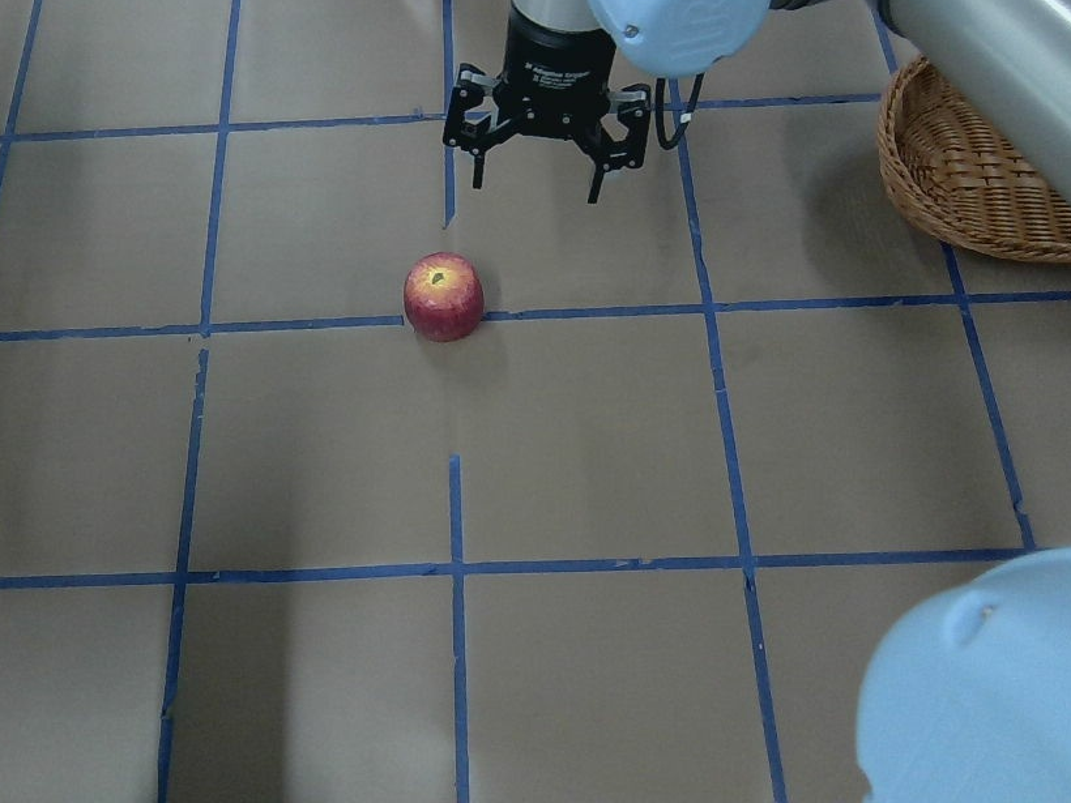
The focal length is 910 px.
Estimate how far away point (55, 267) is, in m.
0.939
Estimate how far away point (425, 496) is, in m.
0.814
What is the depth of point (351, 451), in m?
0.832
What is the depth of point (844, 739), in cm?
71.7
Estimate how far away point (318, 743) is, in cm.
73.7
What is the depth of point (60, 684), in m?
0.766
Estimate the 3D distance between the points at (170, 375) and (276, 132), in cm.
29.3
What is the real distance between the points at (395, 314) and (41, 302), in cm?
35.6
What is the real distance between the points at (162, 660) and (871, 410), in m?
0.661
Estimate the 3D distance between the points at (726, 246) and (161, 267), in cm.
56.7
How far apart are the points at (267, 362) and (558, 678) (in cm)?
38.5
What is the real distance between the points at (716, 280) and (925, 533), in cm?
28.7
